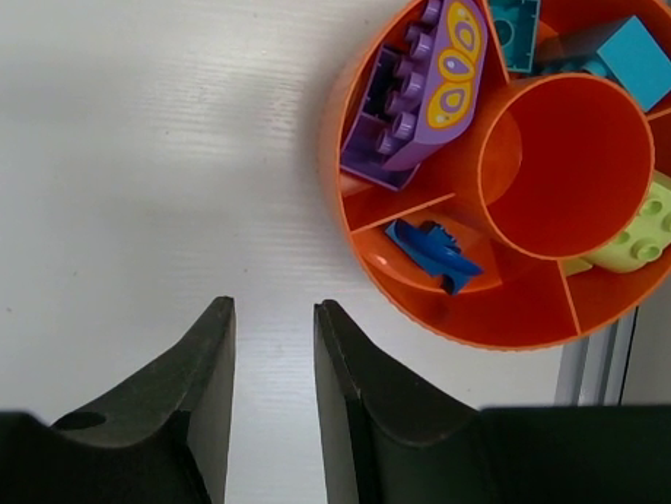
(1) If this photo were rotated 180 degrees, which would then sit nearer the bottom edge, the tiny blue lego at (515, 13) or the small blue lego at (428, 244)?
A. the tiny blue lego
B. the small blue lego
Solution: A
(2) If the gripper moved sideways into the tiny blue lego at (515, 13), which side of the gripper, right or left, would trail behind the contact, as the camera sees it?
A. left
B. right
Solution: A
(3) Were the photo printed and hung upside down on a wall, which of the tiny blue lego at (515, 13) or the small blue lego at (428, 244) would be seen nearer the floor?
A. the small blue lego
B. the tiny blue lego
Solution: B
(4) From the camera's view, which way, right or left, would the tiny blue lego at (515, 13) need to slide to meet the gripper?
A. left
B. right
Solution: A
